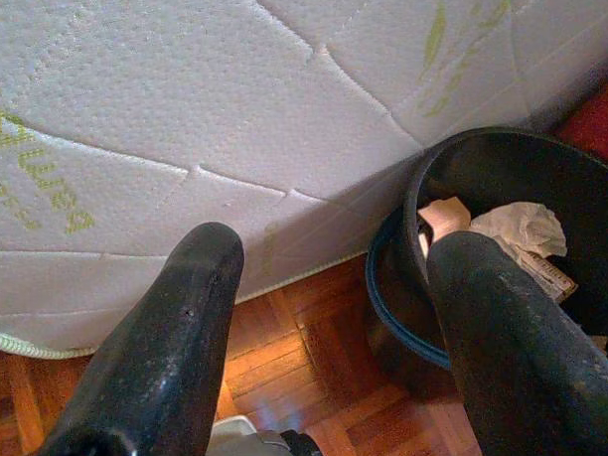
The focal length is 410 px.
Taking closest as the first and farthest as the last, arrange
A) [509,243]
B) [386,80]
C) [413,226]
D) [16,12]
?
[16,12], [386,80], [413,226], [509,243]

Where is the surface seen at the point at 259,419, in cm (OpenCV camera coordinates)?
(-6.1, 26.3, 55.1)

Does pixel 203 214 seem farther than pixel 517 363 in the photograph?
Yes

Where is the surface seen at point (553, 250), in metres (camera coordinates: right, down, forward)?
(0.315, 0.029, 0.502)

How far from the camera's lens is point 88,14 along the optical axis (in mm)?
146

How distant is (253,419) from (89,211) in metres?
0.415

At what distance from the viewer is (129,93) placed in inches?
7.21

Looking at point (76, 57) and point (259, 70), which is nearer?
point (76, 57)

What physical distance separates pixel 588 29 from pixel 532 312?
0.382m

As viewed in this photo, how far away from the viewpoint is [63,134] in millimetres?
186

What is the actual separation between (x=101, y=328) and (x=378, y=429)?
393 millimetres

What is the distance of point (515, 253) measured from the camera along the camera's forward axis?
0.507 metres

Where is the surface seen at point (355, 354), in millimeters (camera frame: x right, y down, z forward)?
(77, 190, 604)

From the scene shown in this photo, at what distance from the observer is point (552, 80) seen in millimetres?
393

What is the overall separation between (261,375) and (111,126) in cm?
46.8

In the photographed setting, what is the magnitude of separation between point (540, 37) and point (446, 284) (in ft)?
1.027

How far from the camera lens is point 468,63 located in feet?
0.968

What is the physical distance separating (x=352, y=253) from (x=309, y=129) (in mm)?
394

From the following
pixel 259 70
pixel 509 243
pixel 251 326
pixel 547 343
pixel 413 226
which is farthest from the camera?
pixel 251 326

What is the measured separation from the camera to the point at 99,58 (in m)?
0.162

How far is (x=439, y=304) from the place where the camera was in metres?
0.096

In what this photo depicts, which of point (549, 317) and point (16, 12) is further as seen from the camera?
point (16, 12)

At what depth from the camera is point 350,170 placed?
362mm
